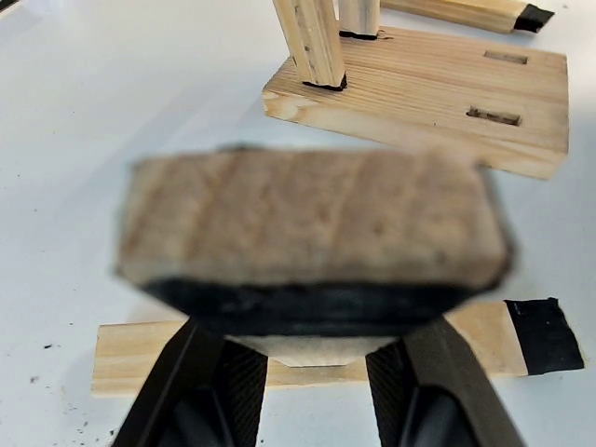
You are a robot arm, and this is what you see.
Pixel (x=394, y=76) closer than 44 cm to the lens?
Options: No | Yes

Yes

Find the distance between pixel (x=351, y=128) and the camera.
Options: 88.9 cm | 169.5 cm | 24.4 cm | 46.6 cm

24.4 cm

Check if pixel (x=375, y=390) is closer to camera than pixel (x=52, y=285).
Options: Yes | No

Yes

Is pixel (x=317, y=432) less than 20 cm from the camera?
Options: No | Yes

Yes

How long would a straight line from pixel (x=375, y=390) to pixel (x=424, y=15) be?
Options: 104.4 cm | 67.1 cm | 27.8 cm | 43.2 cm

43.2 cm

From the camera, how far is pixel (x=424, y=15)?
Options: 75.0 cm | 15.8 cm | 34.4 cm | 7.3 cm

34.4 cm

